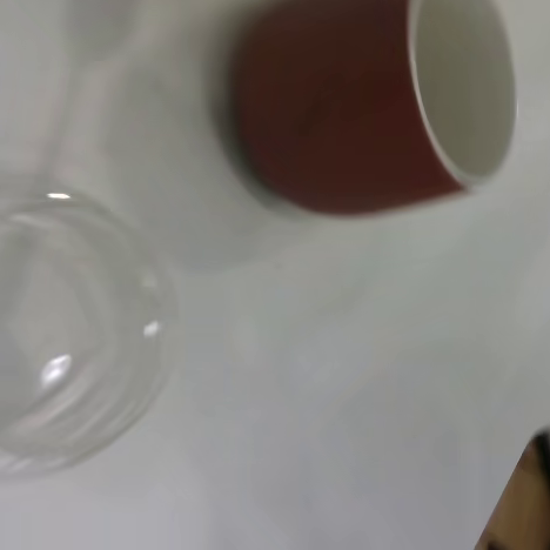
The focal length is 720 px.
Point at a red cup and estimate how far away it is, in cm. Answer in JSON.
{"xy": [371, 92], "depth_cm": 23.7}
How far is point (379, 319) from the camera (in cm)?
36.3
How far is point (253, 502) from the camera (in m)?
0.296
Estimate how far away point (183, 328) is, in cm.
26.7
